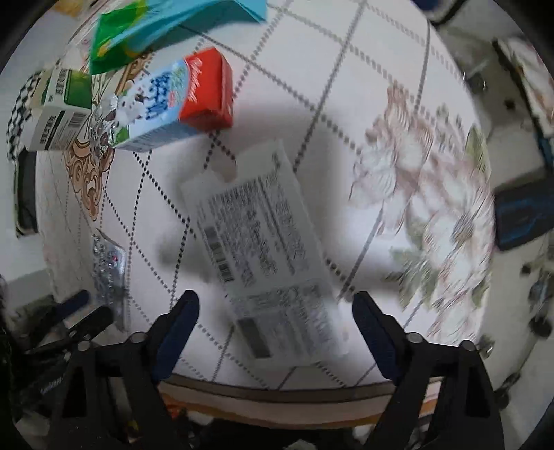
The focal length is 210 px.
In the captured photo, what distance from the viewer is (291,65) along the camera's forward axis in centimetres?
8.8

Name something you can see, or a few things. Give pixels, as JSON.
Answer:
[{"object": "milk carton", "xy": [172, 100]}, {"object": "flattened white medicine box", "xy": [266, 262]}, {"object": "green-and-blue bag", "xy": [166, 24]}]

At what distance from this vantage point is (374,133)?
8.7 cm

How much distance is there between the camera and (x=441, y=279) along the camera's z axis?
0.290ft

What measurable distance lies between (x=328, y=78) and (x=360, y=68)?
19mm

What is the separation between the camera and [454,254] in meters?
0.084

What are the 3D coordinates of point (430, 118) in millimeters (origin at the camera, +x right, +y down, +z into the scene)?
(79, -59, 74)

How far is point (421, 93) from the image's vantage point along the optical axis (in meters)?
0.072

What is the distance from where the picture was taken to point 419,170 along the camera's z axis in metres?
0.083

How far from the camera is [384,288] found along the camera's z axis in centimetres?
10.3

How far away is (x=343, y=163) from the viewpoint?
0.318ft

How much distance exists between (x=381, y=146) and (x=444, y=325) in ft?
0.358

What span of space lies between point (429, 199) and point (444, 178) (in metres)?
0.015

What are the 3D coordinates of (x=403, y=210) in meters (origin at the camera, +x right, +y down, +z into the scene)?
(0.064, -0.012, 0.091)

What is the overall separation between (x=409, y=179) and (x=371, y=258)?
45 mm
